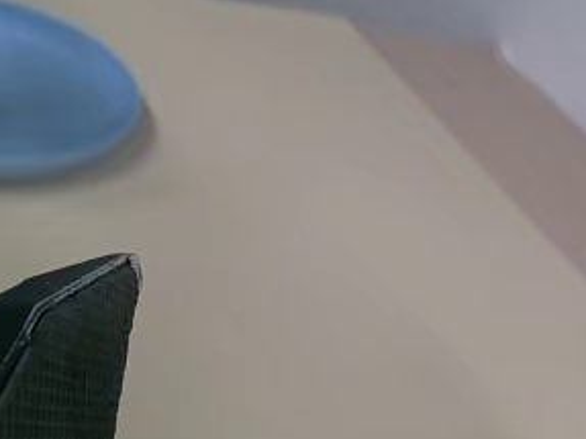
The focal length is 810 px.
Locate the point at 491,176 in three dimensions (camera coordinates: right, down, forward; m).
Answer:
(0.162, -0.035, 0.648)

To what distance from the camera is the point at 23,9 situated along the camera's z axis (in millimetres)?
552

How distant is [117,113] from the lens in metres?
0.506

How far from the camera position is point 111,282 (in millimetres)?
93

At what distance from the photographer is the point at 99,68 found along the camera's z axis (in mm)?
541

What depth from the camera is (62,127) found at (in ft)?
1.582

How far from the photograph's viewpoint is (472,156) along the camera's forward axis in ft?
2.184

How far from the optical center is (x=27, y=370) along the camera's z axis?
71 millimetres

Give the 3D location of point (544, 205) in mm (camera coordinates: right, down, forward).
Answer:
(203, -11, 637)

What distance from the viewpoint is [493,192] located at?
0.624 metres

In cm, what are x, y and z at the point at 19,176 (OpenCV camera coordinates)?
(-14.3, -2.2, 43.6)

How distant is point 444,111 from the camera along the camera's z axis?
0.723 metres
